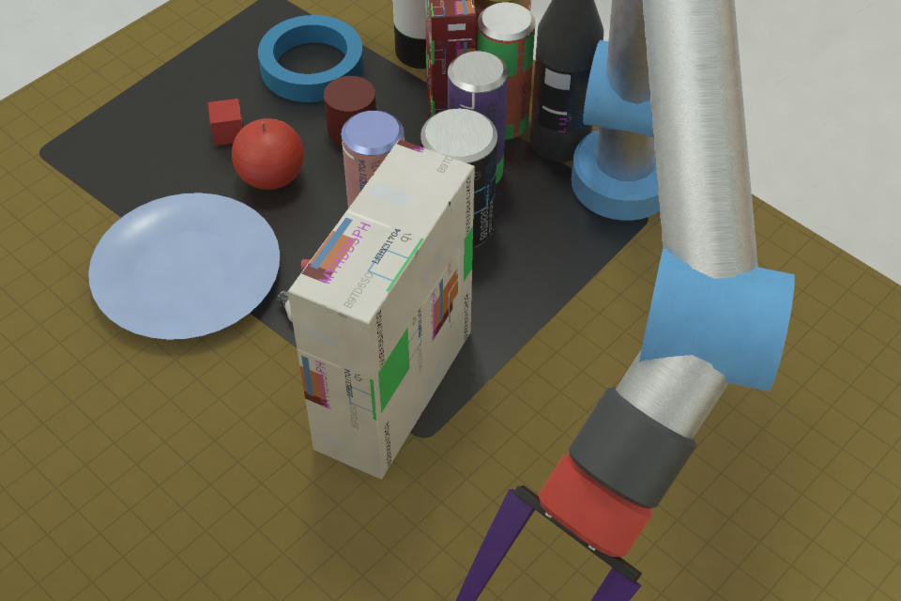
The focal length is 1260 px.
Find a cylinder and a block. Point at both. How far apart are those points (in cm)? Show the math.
Cylinder: pixel (346, 102), depth ≈ 121.1 cm
Block: pixel (225, 120), depth ≈ 122.1 cm
Difference across the image ≈ 11.9 cm
Depth difference = 122.1 - 121.1 = 1.0 cm
Total distance = sqrt(difference across the image^2 + depth difference^2) = sqrt(11.9^2 + 1.0^2) = 11.9 cm
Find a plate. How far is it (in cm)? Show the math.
Location: (184, 266)
Edges: (90, 266), (278, 266)
Apparent size = 278 - 90 = 188 px
True size ≈ 16.8 cm
Depth = focal length * true size / apparent size = 1260 * 16.8 / 188 = 112.6 cm
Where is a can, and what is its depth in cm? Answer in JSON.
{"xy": [514, 50], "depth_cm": 115.2}
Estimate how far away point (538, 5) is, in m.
2.83
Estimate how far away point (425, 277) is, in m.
0.93
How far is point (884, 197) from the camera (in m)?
2.48
